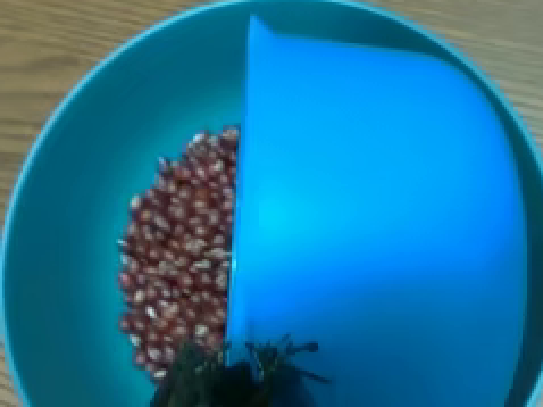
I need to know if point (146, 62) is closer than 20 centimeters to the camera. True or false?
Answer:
false
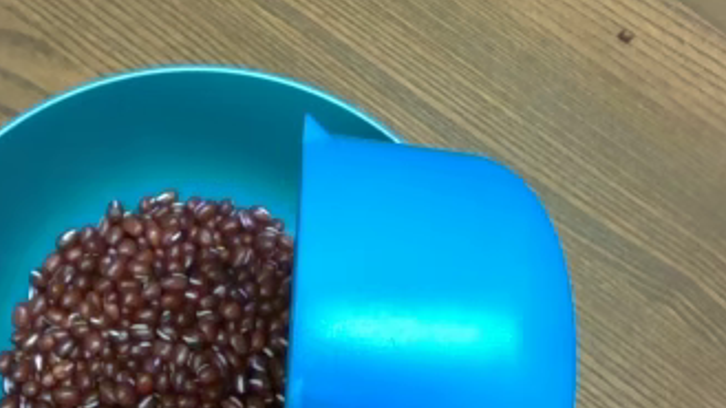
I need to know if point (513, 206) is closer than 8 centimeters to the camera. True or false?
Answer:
false
